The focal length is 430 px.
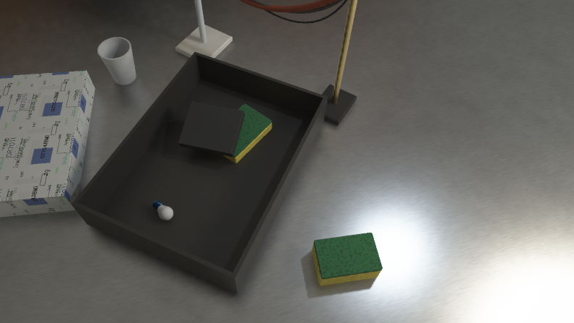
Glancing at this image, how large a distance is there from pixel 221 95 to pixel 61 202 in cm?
38.4

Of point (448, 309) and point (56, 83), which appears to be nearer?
point (448, 309)

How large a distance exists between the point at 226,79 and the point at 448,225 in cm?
53.2

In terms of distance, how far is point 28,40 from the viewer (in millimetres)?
1021

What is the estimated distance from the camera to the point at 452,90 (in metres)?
0.979

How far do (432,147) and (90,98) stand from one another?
718 millimetres

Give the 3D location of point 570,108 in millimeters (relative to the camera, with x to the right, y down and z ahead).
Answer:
(622, -117, 963)

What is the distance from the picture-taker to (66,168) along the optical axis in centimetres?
76.5

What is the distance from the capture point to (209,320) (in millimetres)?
684

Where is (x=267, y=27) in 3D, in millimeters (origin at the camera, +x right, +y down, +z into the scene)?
(-49, -332, 1076)

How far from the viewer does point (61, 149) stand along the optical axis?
30.97 inches

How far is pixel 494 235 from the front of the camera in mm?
784

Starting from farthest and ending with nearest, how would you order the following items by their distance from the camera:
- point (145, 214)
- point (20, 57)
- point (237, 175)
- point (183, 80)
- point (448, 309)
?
point (20, 57), point (183, 80), point (237, 175), point (145, 214), point (448, 309)

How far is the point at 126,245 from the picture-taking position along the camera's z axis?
74.7 centimetres

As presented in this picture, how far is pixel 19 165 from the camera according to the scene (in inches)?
30.10

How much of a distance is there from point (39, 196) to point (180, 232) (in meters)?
0.245

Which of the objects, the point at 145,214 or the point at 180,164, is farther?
the point at 180,164

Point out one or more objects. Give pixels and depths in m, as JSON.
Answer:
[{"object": "sponge", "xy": [346, 259], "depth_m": 0.707}, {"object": "box", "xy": [26, 146], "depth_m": 0.787}, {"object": "bulb", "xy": [163, 211], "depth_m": 0.755}, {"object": "cup", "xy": [120, 65], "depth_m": 0.898}]
